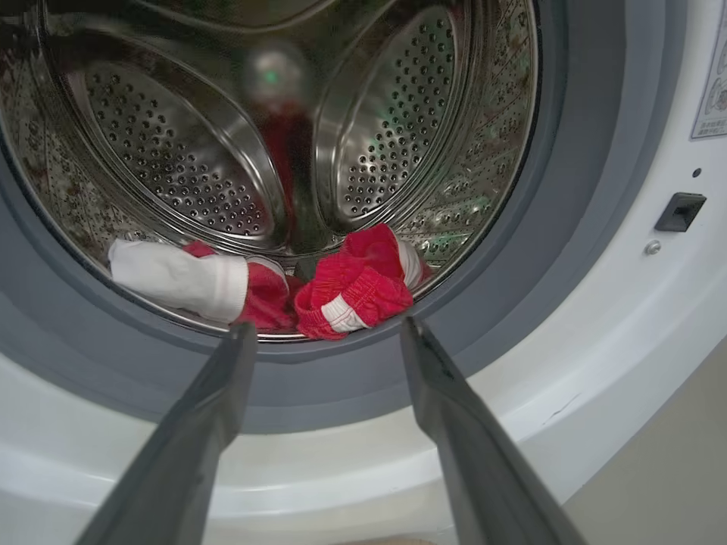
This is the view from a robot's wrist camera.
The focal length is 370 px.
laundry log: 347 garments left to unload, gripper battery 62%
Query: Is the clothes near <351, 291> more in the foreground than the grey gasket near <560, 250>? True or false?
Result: False
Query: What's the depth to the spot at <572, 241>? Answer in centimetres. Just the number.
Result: 18.9
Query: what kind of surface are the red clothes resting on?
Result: metal drum of a washing machine
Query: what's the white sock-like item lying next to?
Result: It's lying next to the red clothing.
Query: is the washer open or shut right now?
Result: open
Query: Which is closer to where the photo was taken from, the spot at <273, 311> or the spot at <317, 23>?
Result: spot at <273, 311>
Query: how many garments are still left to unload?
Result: 347 garments
